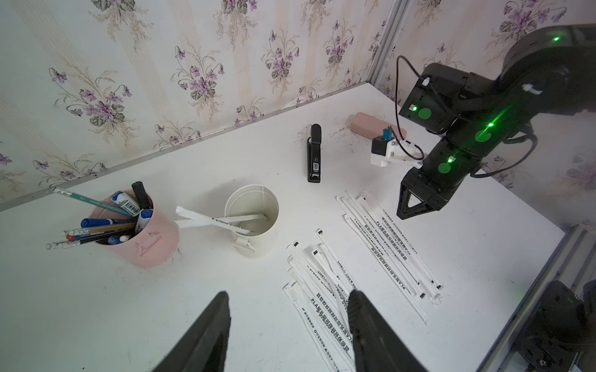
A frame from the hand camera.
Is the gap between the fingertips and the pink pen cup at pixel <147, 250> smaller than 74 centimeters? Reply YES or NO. YES
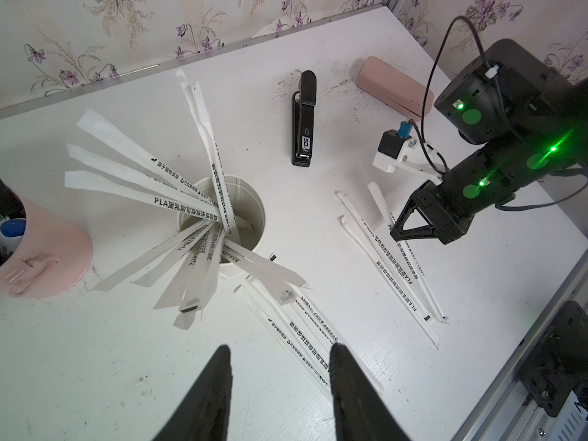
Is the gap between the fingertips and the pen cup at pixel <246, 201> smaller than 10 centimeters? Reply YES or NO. NO
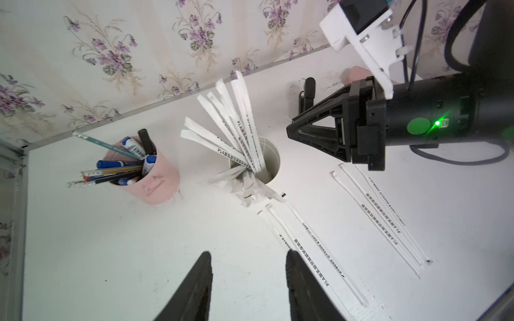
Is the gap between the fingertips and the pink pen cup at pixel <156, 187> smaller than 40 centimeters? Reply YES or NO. YES
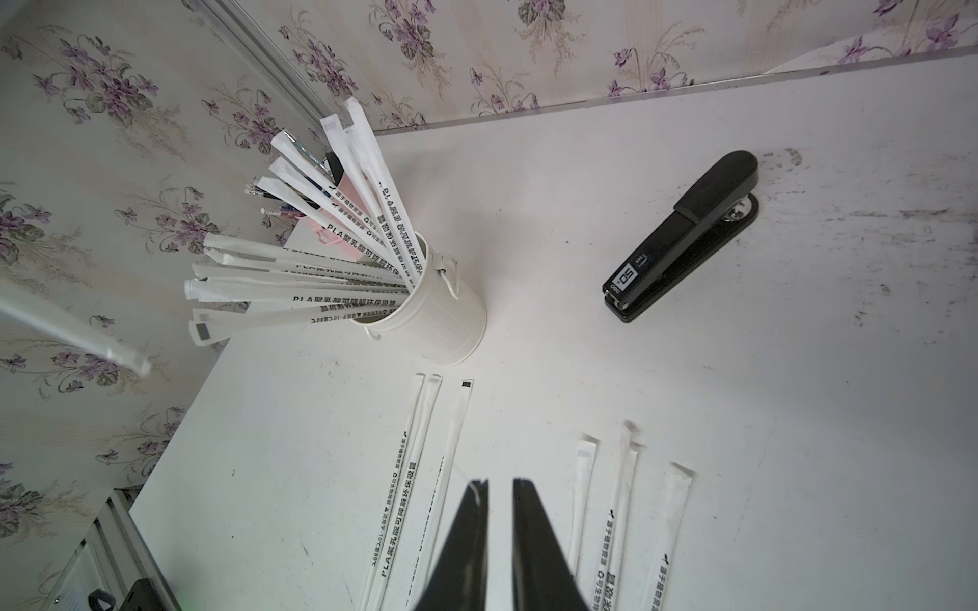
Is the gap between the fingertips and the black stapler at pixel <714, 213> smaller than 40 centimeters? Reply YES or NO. YES
